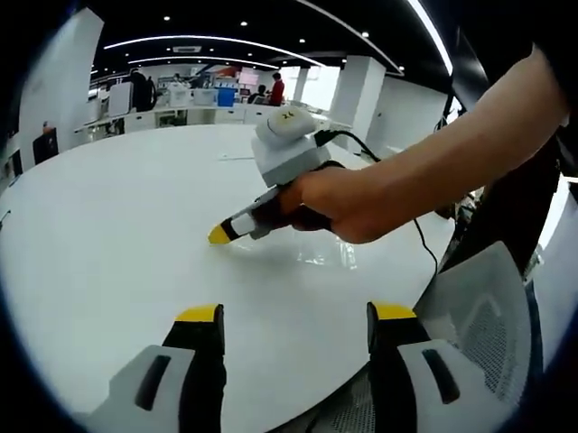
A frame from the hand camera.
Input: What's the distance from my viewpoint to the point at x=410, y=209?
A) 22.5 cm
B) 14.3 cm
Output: B
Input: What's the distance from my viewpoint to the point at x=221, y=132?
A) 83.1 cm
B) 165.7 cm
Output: A
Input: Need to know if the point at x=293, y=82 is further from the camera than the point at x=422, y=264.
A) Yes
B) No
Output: A
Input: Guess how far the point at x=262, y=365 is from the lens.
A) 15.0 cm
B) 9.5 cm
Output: A
